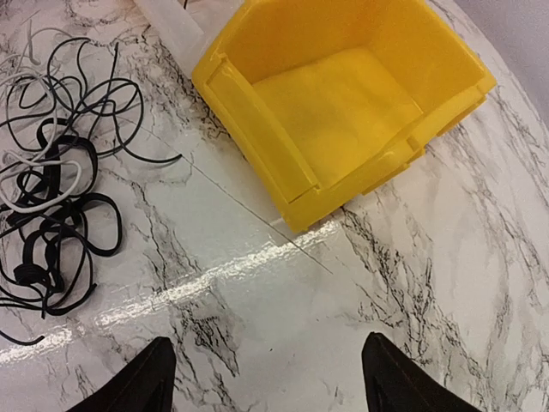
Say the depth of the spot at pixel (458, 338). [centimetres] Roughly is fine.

18 centimetres.

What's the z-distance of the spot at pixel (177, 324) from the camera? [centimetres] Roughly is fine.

16 centimetres.

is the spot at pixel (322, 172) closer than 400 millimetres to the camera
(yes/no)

Yes.

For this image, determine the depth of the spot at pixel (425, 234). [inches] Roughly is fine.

8 inches.

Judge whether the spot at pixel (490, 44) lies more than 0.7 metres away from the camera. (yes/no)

No.

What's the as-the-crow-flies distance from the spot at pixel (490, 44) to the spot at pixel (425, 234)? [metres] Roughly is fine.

0.36 metres.

